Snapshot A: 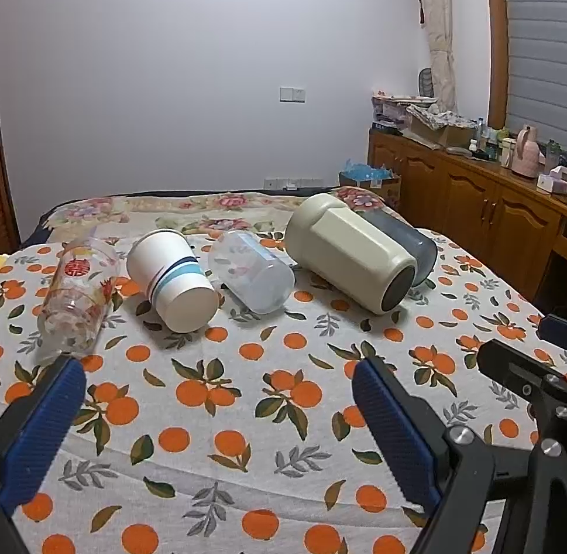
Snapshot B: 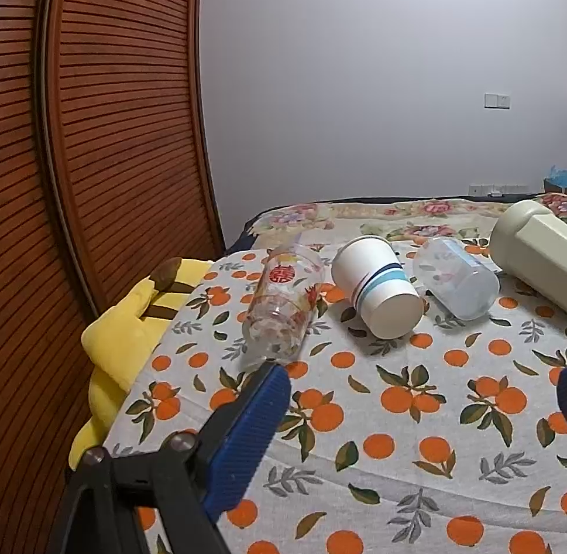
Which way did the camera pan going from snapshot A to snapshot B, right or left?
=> Left
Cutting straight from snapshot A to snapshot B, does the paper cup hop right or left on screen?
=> Right
